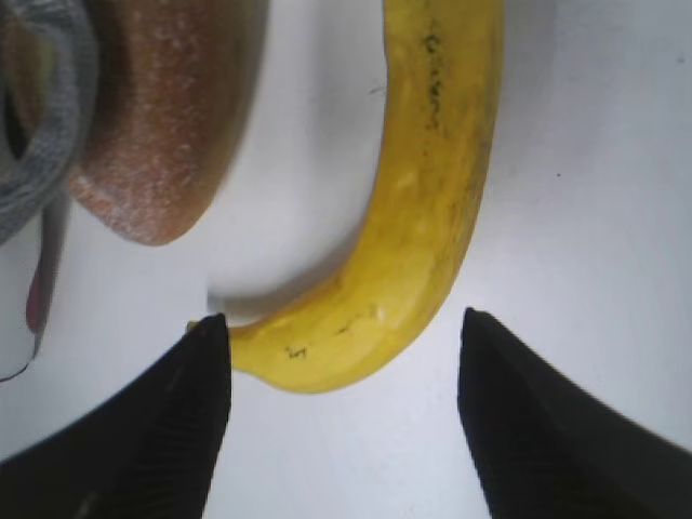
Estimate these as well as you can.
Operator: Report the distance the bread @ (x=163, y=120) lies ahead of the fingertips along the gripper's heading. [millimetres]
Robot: 96 millimetres
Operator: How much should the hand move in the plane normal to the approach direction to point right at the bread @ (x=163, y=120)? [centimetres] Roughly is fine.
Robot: left 6 centimetres / up 3 centimetres
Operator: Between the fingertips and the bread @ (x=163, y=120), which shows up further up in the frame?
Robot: the bread @ (x=163, y=120)
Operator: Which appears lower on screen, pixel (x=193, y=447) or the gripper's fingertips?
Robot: pixel (x=193, y=447)
